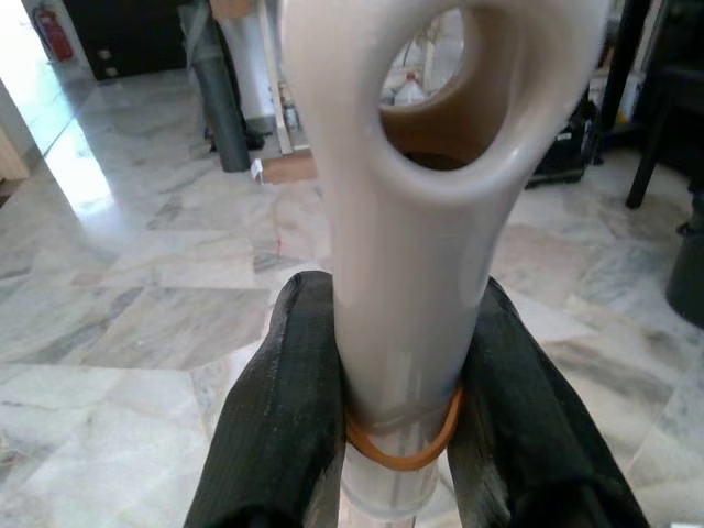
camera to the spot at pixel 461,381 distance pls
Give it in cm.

6.9 cm.

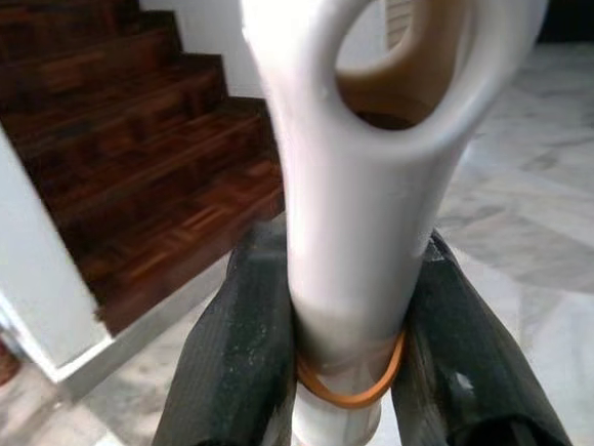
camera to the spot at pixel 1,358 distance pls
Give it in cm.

106.8 cm.

